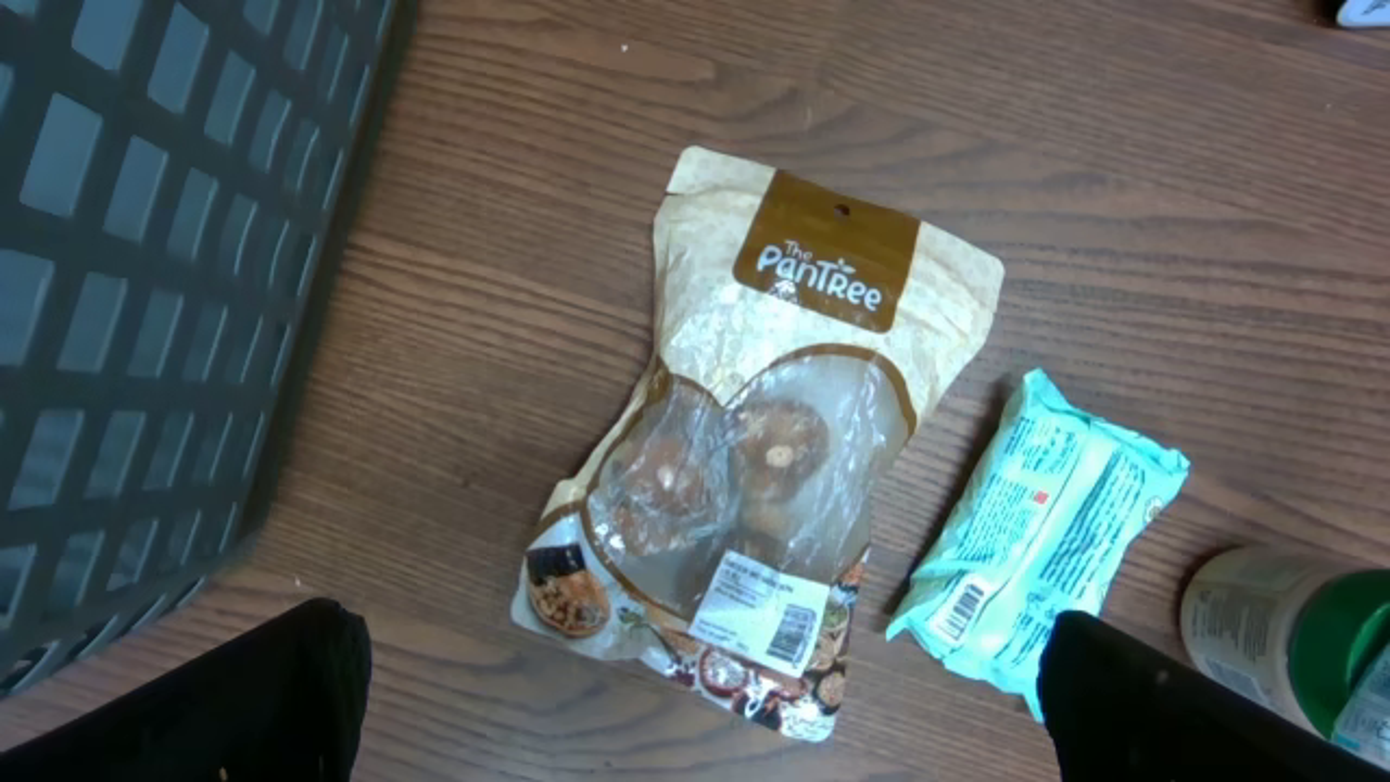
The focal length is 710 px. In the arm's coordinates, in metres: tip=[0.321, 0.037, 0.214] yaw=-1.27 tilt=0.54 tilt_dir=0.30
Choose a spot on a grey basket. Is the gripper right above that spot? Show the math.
Grey basket: at (185, 131)
Going straight down, the gripper lands at: (694, 515)
Error right in the picture ≈ -0.141 m
Error up in the picture ≈ 0.113 m
Picture right, in the arm's axes = (cos(yaw), sin(yaw)) = (cos(-1.27), sin(-1.27)) = (0.296, -0.955)
Picture up, in the arm's axes = (-sin(yaw), cos(yaw)) = (0.955, 0.296)
Move = error right × picture right + error up × picture up = -0.141 × (0.296, -0.955) + 0.113 × (0.955, 0.296) = (0.066, 0.168) m
New position = tip + move = (0.321, 0.037) + (0.066, 0.168) = (0.387, 0.205) m
Distance to move = √(0.066² + 0.168²) = 0.180 m
Lined up (within 0.02 m)? 0.180 ≥ 0.02, so no
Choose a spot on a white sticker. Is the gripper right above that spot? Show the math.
White sticker: at (761, 611)
Going straight down, the gripper lands at: (694, 515)
Error right in the picture ≈ 0.026 m
Error up in the picture ≈ -0.036 m
Picture right, in the arm's axes = (cos(yaw), sin(yaw)) = (cos(-1.27), sin(-1.27)) = (0.296, -0.955)
Picture up, in the arm's axes = (-sin(yaw), cos(yaw)) = (0.955, 0.296)
Move = error right × picture right + error up × picture up = 0.026 × (0.296, -0.955) + (-0.036) × (0.955, 0.296) = (-0.027, -0.035) m
New position = tip + move = (0.321, 0.037) + (-0.027, -0.035) = (0.294, 0.002) m
Distance to move = √((-0.027)² + (-0.035)²) = 0.044 m
Lined up (within 0.02 m)? 0.044 ≥ 0.02, so no
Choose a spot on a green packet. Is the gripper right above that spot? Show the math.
Green packet: at (1073, 481)
Going straight down, the gripper lands at: (694, 515)
Error right in the picture ≈ 0.153 m
Error up in the picture ≈ 0.015 m
Picture right, in the arm's axes = (cos(yaw), sin(yaw)) = (cos(-1.27), sin(-1.27)) = (0.296, -0.955)
Picture up, in the arm's axes = (-sin(yaw), cos(yaw)) = (0.955, 0.296)
Move = error right × picture right + error up × picture up = 0.153 × (0.296, -0.955) + 0.015 × (0.955, 0.296) = (0.060, -0.142) m
New position = tip + move = (0.321, 0.037) + (0.060, -0.142) = (0.381, -0.105) m
Distance to move = √(0.060² + (-0.142)²) = 0.154 m
Lined up (within 0.02 m)? 0.154 ≥ 0.02, so no
